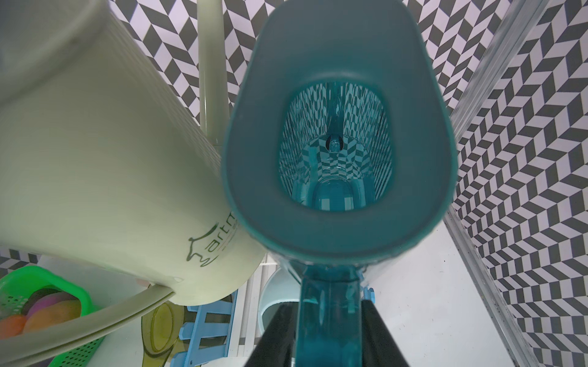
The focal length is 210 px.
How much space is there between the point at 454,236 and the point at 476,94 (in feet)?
1.022

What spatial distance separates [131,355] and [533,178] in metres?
0.848

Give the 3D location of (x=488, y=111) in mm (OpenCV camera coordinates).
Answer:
(386, -147, 422)

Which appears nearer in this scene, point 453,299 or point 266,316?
point 266,316

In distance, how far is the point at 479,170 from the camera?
46.8 cm

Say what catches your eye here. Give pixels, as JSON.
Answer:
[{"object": "cream container", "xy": [96, 143]}, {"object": "dark teal container", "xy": [337, 127]}]

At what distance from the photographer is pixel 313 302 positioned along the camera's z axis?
69mm

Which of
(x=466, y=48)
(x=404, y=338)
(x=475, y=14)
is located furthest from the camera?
(x=404, y=338)

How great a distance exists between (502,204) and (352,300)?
538 mm

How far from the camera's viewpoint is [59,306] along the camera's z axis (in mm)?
424

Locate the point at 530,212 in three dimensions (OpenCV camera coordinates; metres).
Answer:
(0.420, 0.041, 0.375)

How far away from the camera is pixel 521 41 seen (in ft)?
1.085

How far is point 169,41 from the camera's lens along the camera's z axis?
27.0 centimetres

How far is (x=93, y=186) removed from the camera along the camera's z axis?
80 millimetres

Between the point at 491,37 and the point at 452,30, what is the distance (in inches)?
3.31

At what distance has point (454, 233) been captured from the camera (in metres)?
0.523

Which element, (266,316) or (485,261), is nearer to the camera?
(266,316)

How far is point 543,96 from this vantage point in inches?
12.68
